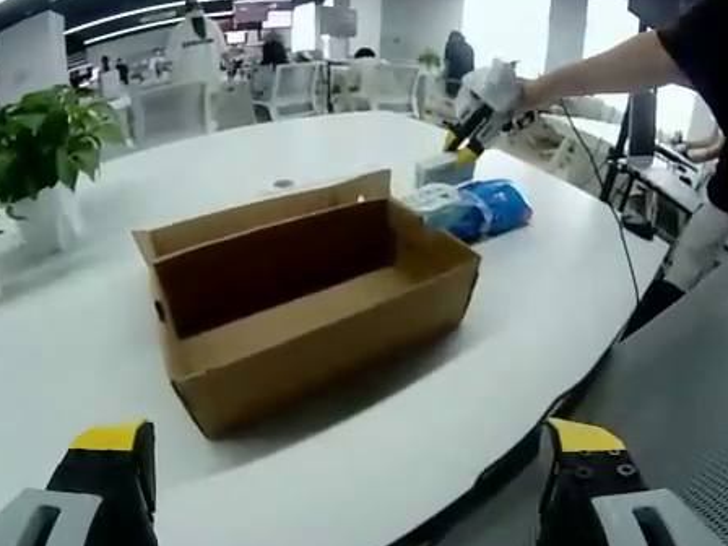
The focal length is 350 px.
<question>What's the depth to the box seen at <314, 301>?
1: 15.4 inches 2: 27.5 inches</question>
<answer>1: 15.4 inches</answer>
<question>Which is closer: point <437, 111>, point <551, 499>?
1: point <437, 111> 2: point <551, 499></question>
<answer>2: point <551, 499></answer>
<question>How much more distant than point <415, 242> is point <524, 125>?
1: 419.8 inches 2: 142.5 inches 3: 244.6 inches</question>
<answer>2: 142.5 inches</answer>
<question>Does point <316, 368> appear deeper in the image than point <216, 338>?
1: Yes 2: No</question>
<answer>2: No</answer>
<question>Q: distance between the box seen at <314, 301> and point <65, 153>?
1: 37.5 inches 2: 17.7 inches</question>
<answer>2: 17.7 inches</answer>
